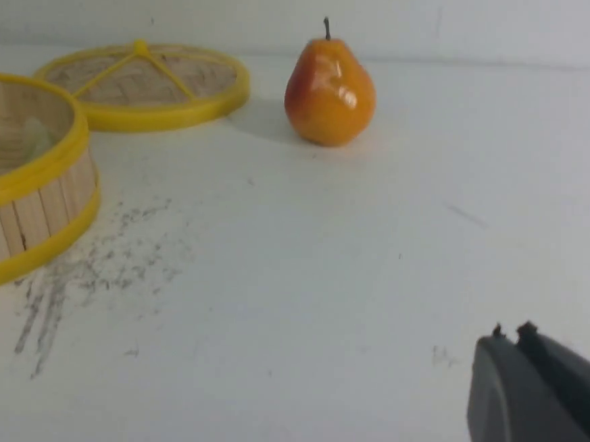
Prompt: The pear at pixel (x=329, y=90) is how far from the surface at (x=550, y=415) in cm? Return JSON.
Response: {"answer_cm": 42}

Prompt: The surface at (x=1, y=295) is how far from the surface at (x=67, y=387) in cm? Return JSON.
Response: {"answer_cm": 9}

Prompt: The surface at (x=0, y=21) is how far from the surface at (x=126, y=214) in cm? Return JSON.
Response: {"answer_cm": 49}

